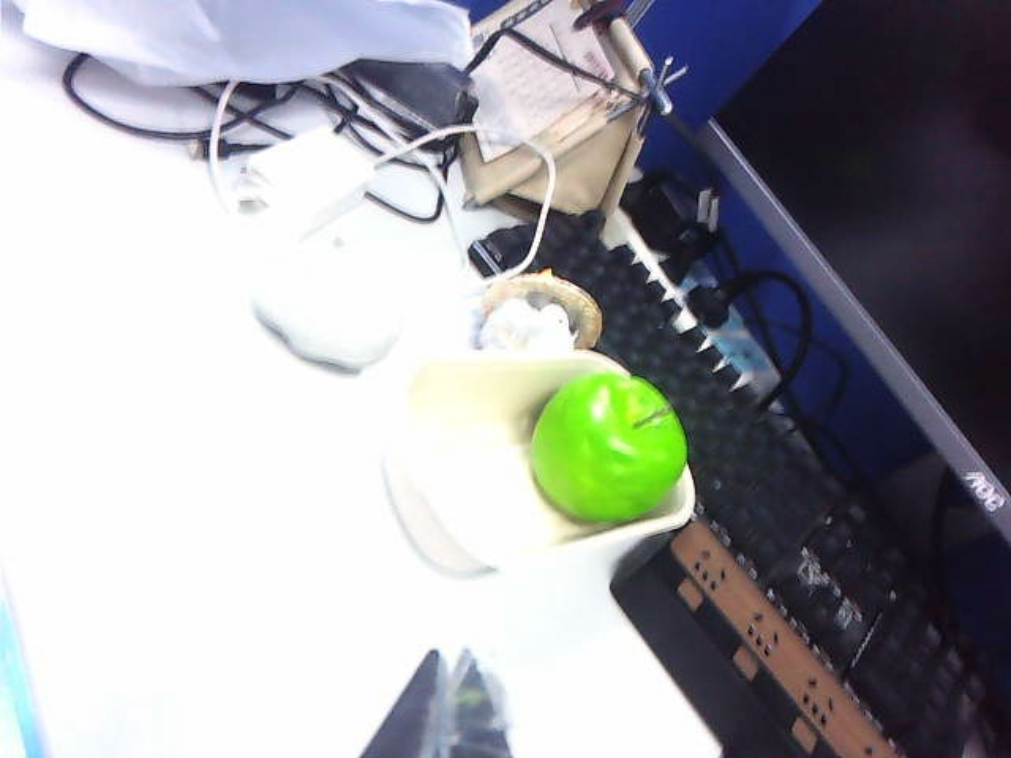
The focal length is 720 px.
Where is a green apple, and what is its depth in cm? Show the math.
Position in the image: (608, 449)
Opposite edges: (531, 446), (686, 446)
Apparent size = 686 − 531 = 155 px
Actual size ≈ 8.3 cm
Distance from the camera = focal length × actual size ÷ apparent size = 720 × 8.3 ÷ 155 = 38.6 cm
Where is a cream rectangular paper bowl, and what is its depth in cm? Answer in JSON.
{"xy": [476, 514], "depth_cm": 36.7}
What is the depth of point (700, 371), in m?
0.51
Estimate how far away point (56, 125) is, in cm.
36.2
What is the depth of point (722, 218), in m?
0.62
